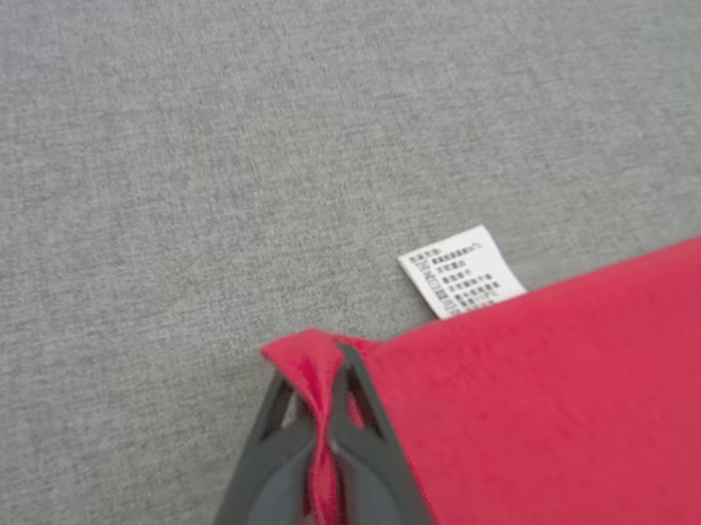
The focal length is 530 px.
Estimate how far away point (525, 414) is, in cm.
12.4
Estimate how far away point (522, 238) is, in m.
0.14
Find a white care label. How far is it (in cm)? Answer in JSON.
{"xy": [459, 271], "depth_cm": 13.6}
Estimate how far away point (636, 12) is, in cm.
18.6
